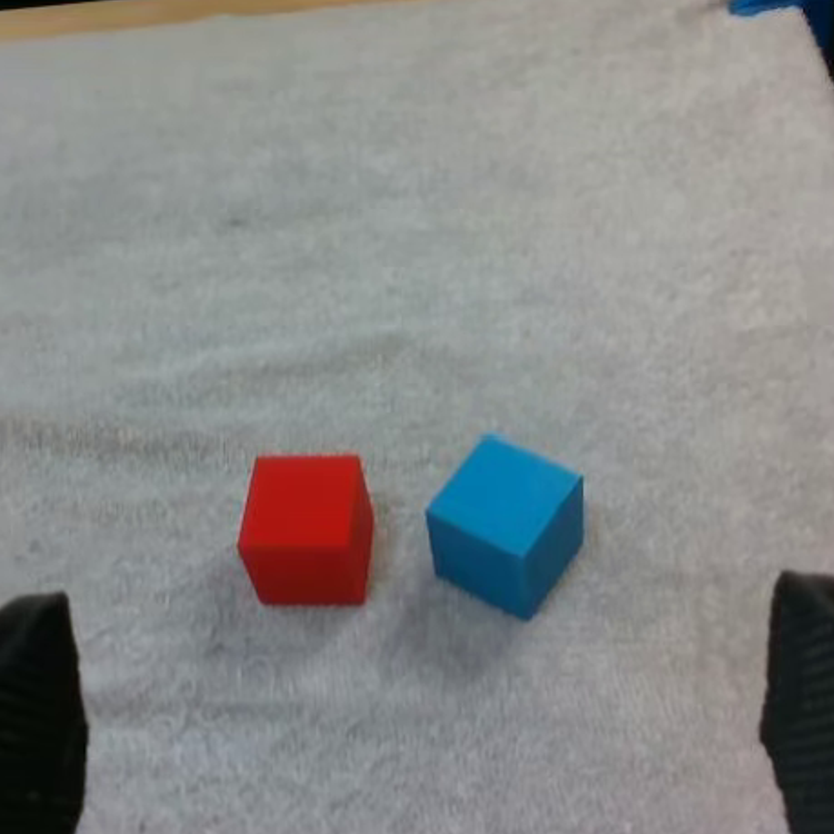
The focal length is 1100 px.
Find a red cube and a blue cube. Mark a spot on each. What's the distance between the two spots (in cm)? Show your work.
Red cube: pixel (306, 527), depth ≈ 37.7 cm
Blue cube: pixel (507, 524), depth ≈ 36.3 cm
Difference across the image ≈ 6.7 cm
Depth difference = 37.7 - 36.3 = 1.4 cm
Total distance = sqrt(difference across the image^2 + depth difference^2) = sqrt(6.7^2 + 1.4^2) = 6.8 cm
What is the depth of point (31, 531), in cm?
44.2
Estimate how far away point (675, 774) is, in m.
0.345
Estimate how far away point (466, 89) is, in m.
0.598
